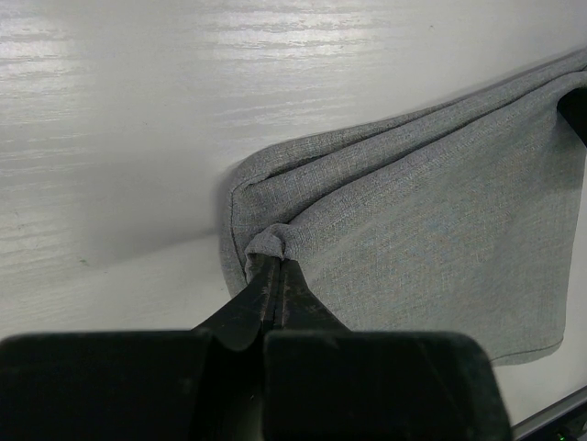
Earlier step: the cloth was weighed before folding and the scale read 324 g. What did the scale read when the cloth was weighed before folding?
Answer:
The scale read 324 g.
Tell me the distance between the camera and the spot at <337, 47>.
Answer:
6.0 inches.
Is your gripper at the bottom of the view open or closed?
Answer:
Closed, pinching the fabric
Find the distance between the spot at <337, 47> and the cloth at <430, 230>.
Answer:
4.6 inches.
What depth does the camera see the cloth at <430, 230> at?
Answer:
8.3 inches.
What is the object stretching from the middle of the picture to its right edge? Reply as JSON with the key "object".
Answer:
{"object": "folded grey cloth"}
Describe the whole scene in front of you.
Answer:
A folded grey cloth lies on a pale, glossy surface with a faint wood-grain texture. The black fingers of your gripper reach in from the bottom and hold one corner of the cloth. Another dark object touches the cloth at the right edge of the view.
